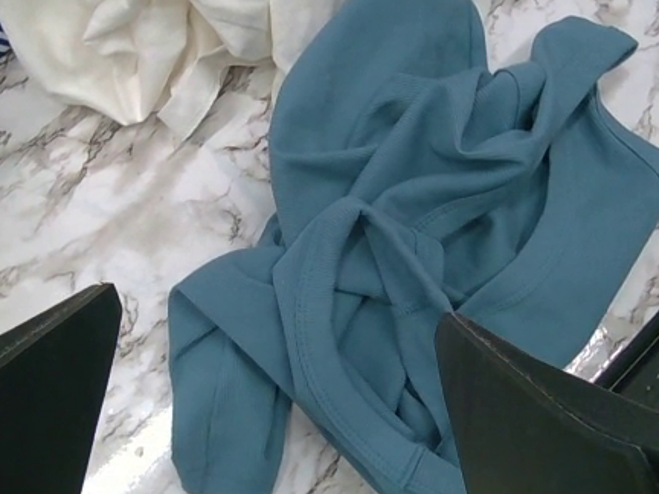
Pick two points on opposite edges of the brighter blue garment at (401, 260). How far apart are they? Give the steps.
Actual size: about 18.4 cm
Opposite edges: (274, 192), (576, 353)
Size in the image = sqrt((576 - 274)^2 + (353 - 192)^2) = 342 px
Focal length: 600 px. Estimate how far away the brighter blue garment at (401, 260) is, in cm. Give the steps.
Depth = focal length * actual size / size in the image = 600 * 18.4 / 342 = 32.3 cm
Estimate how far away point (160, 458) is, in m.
0.321
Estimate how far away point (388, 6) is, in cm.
32.7
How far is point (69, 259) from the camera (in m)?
0.352
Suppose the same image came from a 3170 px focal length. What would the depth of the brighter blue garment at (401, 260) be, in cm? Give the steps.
Depth = focal length * actual size / size in the image = 3170 * 18.4 / 342 = 170.5 cm
